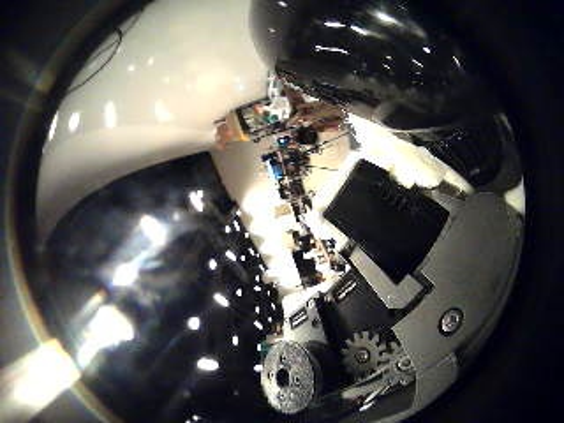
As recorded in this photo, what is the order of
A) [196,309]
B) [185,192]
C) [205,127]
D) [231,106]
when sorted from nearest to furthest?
[231,106], [205,127], [196,309], [185,192]

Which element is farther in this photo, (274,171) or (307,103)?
(274,171)

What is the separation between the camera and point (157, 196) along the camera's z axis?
8.877 ft

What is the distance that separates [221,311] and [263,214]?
172.70 inches

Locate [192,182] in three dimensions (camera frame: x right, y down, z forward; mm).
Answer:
(-3110, -933, 4203)

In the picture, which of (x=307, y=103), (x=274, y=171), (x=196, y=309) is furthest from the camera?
(x=274, y=171)

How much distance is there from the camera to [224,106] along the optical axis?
4.891 ft

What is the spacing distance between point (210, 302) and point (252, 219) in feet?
13.594

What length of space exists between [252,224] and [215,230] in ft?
7.303

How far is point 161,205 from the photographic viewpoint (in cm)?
277.2

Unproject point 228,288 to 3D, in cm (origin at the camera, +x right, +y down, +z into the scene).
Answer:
(-187.8, 289.8, 420.8)

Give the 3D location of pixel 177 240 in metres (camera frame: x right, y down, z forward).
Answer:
(-2.794, 0.874, 3.002)

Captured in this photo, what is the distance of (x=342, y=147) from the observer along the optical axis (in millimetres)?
1981

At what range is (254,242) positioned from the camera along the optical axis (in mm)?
6976

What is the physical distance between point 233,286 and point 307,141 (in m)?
5.404

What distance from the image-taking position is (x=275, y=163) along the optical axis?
16.195 ft

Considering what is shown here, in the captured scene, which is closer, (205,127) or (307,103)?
(307,103)

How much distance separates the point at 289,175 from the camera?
473.7 centimetres

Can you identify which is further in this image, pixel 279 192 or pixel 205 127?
pixel 279 192

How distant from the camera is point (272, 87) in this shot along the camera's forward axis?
0.919m

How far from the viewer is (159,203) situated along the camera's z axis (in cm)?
272.1

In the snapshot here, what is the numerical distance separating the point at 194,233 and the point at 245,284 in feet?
10.444

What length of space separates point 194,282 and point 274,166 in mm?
4699
